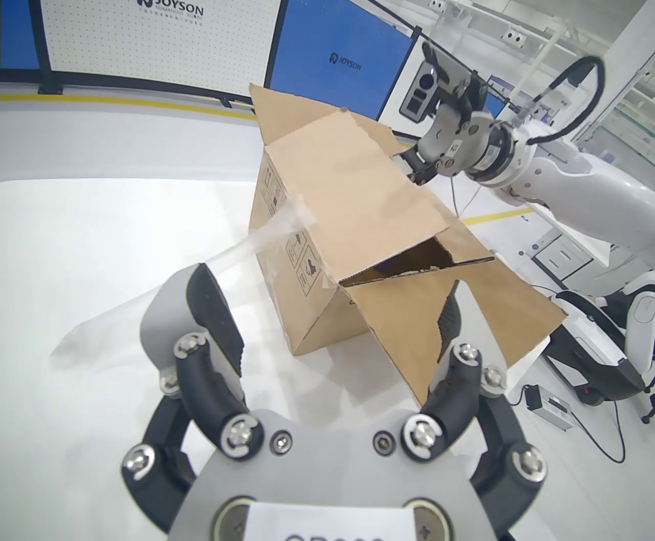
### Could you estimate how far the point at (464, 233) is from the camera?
About 38.2 cm

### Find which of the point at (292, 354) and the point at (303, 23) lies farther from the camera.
The point at (303, 23)

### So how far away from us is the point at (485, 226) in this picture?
About 269.7 cm

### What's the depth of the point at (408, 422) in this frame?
About 6.1 cm

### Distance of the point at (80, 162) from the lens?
About 109.7 cm

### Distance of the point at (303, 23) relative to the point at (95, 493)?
About 273.2 cm

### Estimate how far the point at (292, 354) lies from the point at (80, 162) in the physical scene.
About 154.1 cm

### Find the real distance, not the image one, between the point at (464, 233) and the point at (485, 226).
About 278.6 cm

